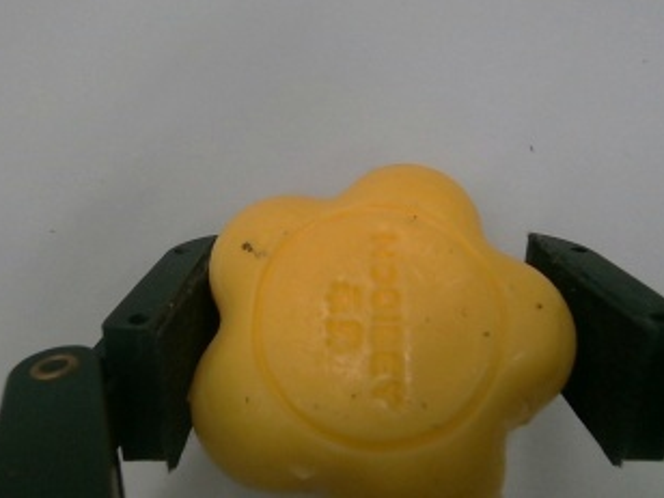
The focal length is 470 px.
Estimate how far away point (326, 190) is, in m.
0.12
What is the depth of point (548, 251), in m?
0.09
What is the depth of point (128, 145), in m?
0.13
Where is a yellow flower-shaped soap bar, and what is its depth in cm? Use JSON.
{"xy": [391, 352], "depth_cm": 6.5}
